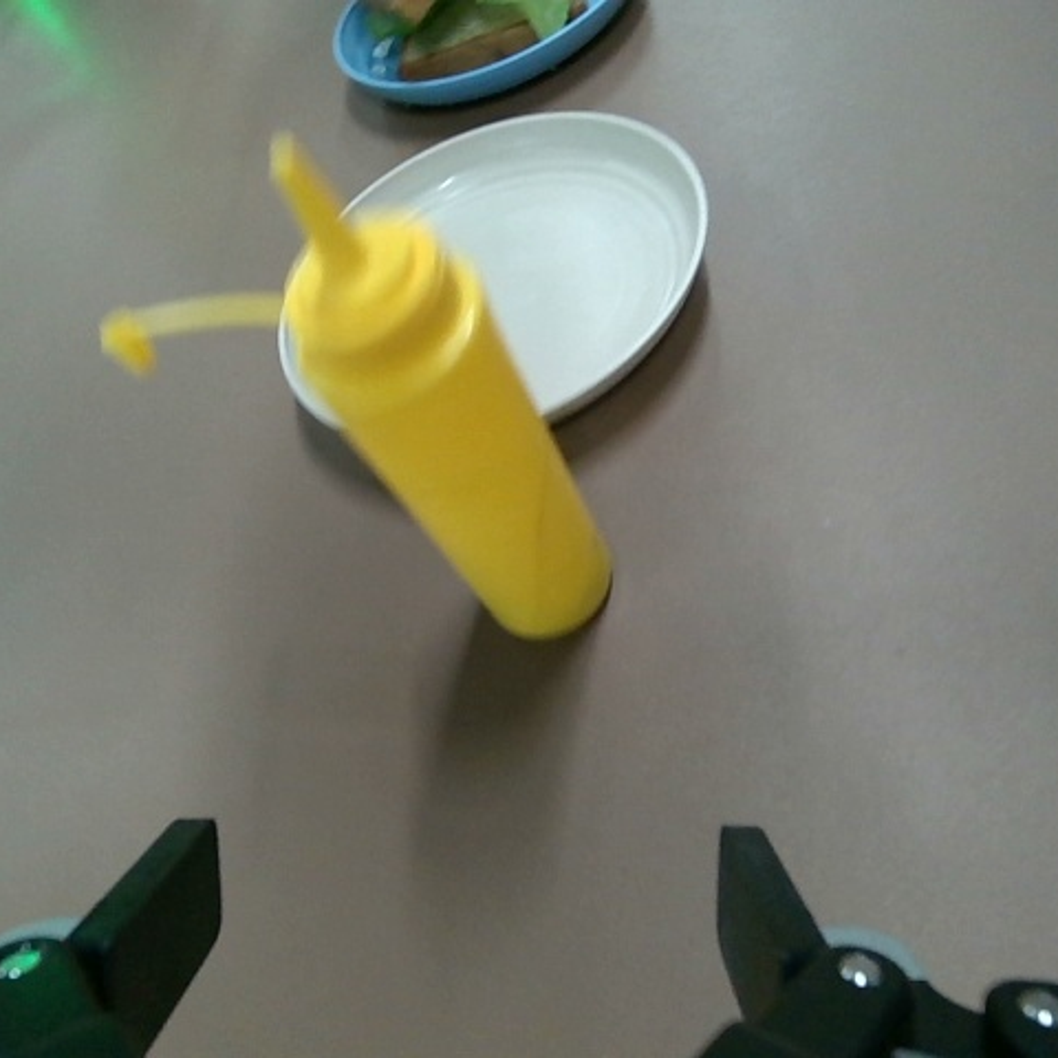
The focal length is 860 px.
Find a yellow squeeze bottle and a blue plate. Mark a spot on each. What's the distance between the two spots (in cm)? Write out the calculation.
Yellow squeeze bottle: pixel (402, 351), depth ≈ 16.6 cm
Blue plate: pixel (366, 60), depth ≈ 52.1 cm
Offset across the image ≈ 26.6 cm
Depth offset = 52.1 − 16.6 = 35.5 cm
Distance = √(offset across the image² + depth offset²) = √(26.6² + 35.5²) = 44.4 cm
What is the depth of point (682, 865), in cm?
23.8
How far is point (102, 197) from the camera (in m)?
0.57
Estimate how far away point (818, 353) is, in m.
0.32
